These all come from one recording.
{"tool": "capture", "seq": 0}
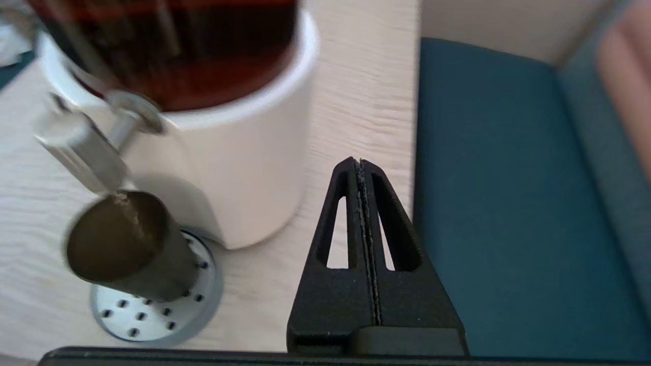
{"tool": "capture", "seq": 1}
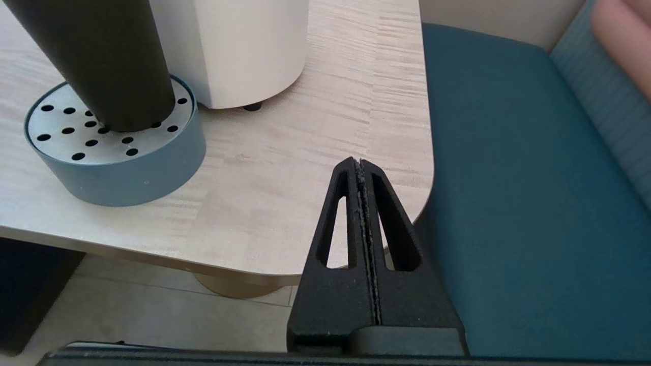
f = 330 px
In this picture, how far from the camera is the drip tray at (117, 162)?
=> Looks like 223 mm.
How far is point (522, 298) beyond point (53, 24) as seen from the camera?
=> Point (522, 298) is 366 mm farther back.
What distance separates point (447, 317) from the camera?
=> I'd estimate 68 mm.
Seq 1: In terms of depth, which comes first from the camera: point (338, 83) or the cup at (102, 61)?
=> The nearer one is the cup at (102, 61).
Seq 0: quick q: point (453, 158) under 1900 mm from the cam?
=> yes
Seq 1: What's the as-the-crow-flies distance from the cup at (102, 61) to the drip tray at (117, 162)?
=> The distance is about 66 mm.
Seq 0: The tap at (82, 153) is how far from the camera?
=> It's roughly 169 mm from the lens.
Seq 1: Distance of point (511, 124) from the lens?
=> It's about 827 mm away.
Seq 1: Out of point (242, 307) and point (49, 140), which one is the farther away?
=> Point (242, 307) is deeper.
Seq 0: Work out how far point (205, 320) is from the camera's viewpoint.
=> Maybe 344 mm.
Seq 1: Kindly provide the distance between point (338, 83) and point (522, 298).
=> About 466 mm.
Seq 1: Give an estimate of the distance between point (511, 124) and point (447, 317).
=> It's about 899 mm.
